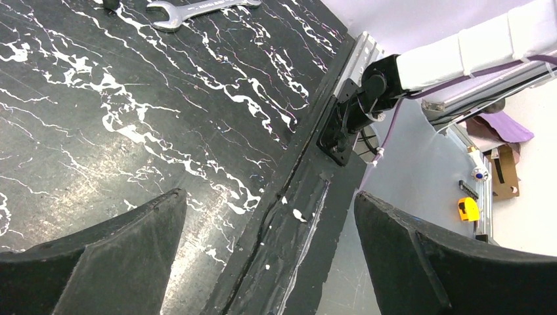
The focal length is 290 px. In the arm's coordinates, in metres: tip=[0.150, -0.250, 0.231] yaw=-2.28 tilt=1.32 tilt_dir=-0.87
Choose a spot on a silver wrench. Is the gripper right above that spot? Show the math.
Silver wrench: pixel (180, 13)
Going straight down, the gripper lands at: (167, 239)
Gap right in the image ≈ -0.030 m (as if seen from straight overhead; perspective puts the point's pixel right of the landing spot)
Gap up in the image ≈ 0.322 m
Image right, in the arm's axes = (cos(yaw), sin(yaw)) = (cos(-2.28), sin(-2.28)) = (-0.651, -0.759)
Image up, in the arm's axes = (-sin(yaw), cos(yaw)) = (0.759, -0.651)
Move = gap right × image right + gap up × image up = -0.030 × (-0.651, -0.759) + 0.322 × (0.759, -0.651) = (0.264, -0.187) m
Goal = tip + move = (0.150, -0.250) + (0.264, -0.187) = (0.414, -0.437) m
Distance to move = √(0.264² + (-0.187)²) = 0.324 m
Lined up (within 0.02 m)? 0.324 ≥ 0.02, so no
